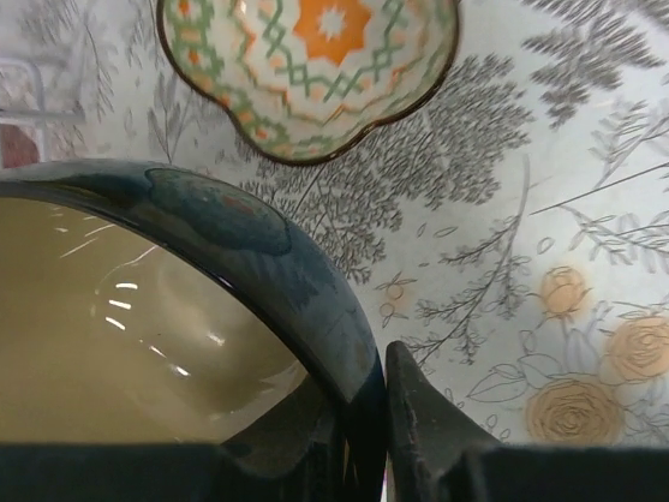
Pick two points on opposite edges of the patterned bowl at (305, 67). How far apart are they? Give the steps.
True span ≈ 8.6 cm
Opposite edges: (183, 80), (442, 80)
Span in the image = 442 − 183 = 259 px
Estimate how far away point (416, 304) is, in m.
0.22
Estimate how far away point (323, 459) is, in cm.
7.5
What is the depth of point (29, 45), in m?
0.22
